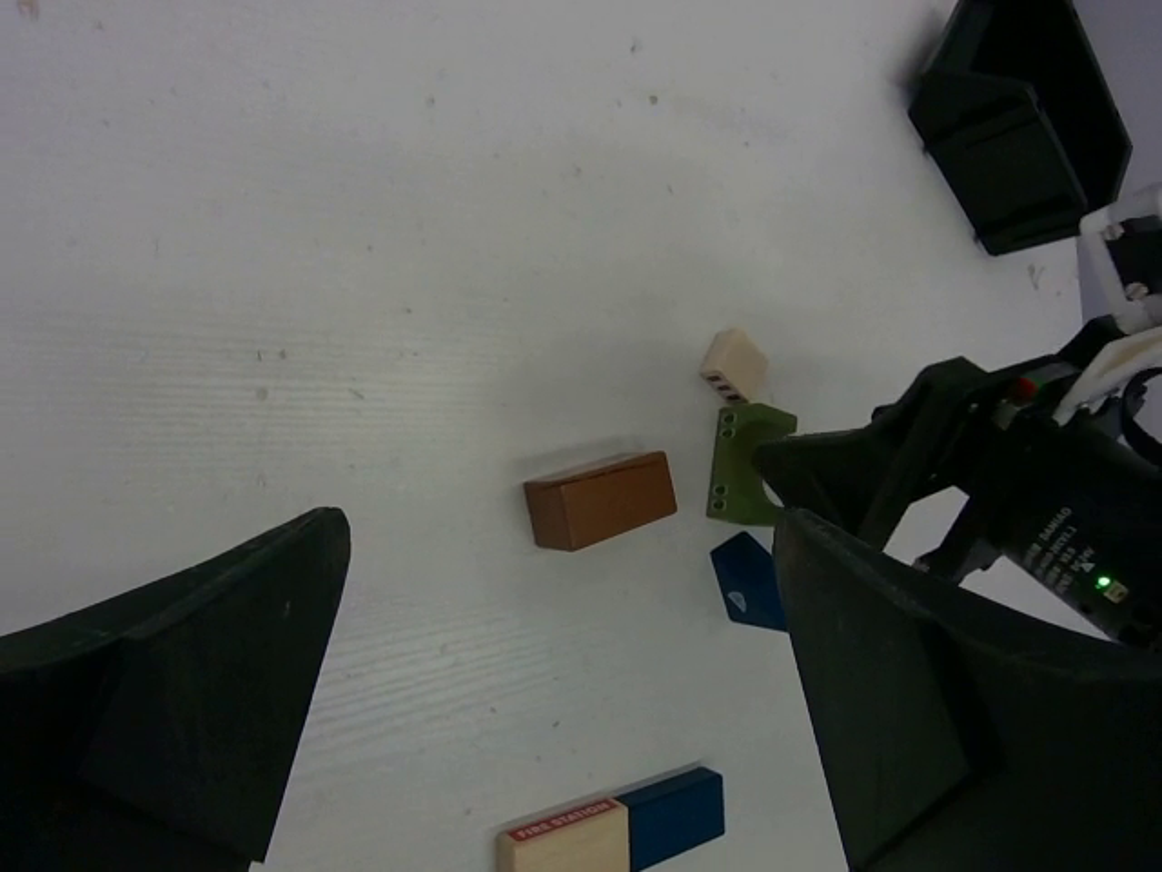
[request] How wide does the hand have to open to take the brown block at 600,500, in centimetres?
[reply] Something like 3.2 centimetres.
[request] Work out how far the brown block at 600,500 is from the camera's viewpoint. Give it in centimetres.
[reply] 30.0 centimetres.
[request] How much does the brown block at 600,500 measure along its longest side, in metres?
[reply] 0.066 metres.
